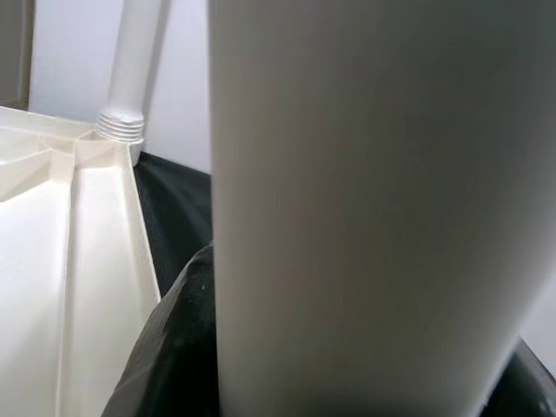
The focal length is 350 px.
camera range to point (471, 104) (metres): 0.044
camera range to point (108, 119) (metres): 0.457
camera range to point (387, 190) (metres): 0.048
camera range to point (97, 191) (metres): 0.383
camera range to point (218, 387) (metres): 0.061
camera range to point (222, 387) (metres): 0.061
